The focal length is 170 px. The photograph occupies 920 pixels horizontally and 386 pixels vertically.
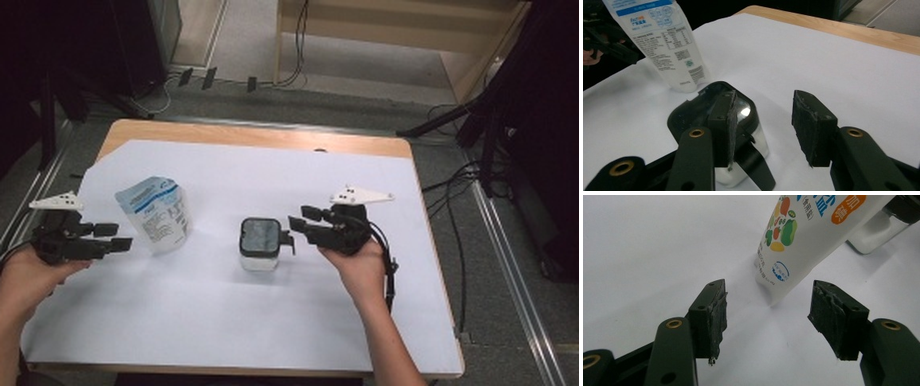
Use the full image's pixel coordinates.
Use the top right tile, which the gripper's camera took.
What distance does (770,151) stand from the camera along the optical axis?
0.211 metres

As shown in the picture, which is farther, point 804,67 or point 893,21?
point 893,21

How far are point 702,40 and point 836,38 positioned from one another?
326mm

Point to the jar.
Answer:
(699, 108)

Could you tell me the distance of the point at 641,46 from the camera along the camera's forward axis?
263mm

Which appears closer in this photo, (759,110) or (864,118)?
(864,118)

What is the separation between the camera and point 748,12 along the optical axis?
1.842ft

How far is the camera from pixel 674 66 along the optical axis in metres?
0.285

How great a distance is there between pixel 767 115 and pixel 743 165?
0.403ft

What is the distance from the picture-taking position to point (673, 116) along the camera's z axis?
6.83 inches

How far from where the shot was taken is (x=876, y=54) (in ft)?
0.921

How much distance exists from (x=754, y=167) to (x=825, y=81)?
0.191 metres

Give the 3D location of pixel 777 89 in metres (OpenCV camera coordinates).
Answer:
(0.043, -0.010, 0.279)

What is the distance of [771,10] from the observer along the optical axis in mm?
531

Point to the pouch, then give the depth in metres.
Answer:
(662,44), 0.259 metres

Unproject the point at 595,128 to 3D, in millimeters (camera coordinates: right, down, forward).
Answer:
(-284, 60, 313)

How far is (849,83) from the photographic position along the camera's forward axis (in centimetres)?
25.2

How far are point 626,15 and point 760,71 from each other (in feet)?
0.710
